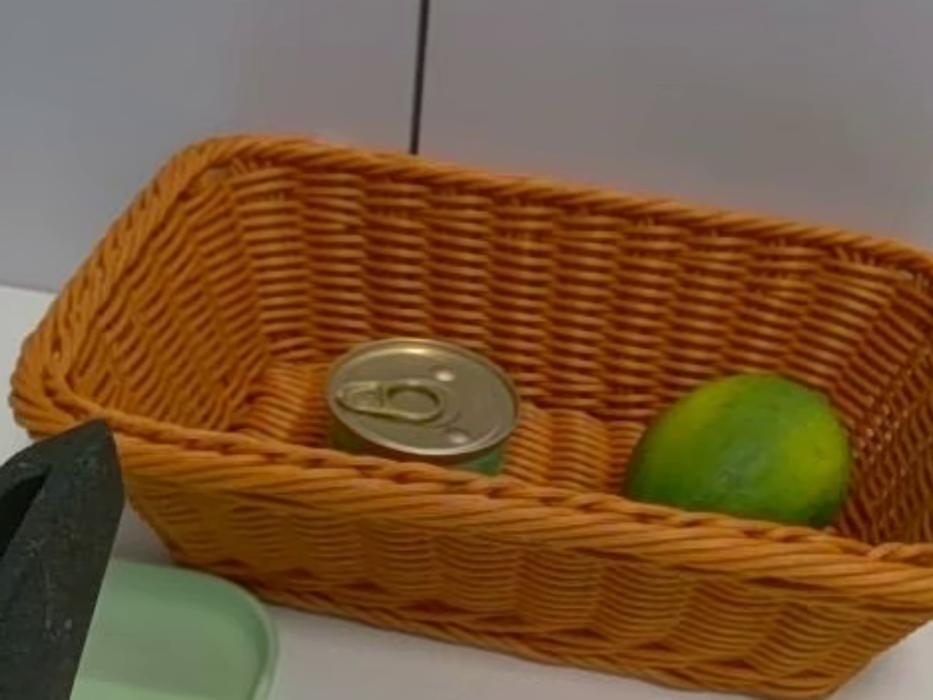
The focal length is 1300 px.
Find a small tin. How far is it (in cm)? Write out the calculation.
Position in the image: (421, 395)
Endpoints: (327, 385), (517, 416)
Size in the image = sqrt((517 - 327)^2 + (416 - 385)^2) = 193 px
Real size: about 6.6 cm
Distance = focal length * real size / size in the image = 1300 * 6.6 / 193 = 44.5 cm
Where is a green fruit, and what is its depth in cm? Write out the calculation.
Position in the image: (740, 451)
Endpoints: (647, 430), (850, 459)
Size in the image = sqrt((850 - 647)^2 + (459 - 430)^2) = 205 px
Real size: about 6.6 cm
Distance = focal length * real size / size in the image = 1300 * 6.6 / 205 = 41.9 cm
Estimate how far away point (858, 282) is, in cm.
48.4
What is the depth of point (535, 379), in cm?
51.6
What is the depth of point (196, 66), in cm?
48.4
